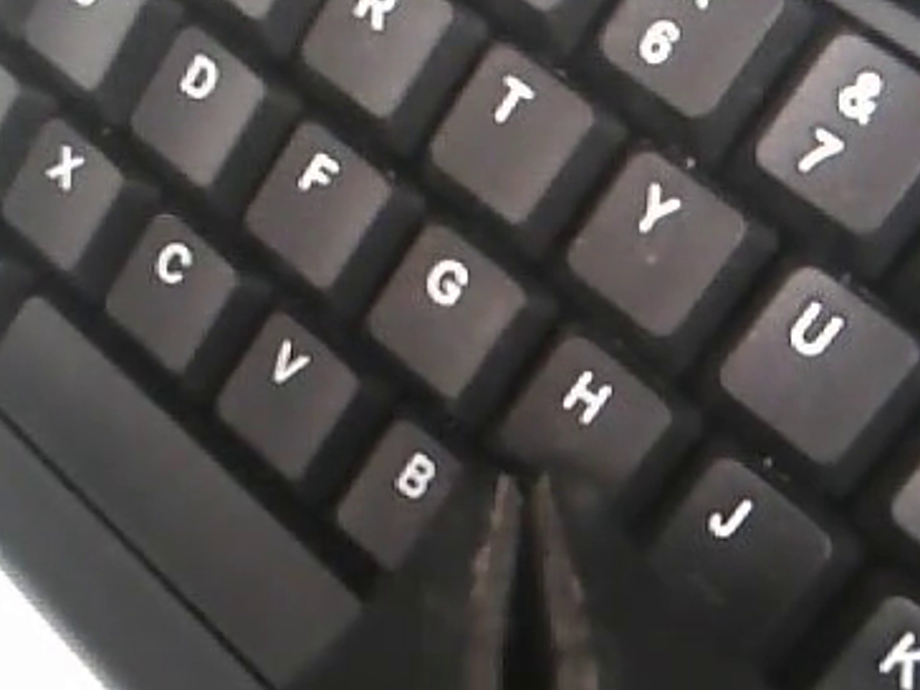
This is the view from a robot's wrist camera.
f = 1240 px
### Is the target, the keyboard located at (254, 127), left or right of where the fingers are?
From what I can see, left.

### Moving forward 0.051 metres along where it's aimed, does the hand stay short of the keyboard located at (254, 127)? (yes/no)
no

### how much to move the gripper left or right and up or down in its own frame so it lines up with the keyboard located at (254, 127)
It's 0.030 metres left and 0.040 metres up.

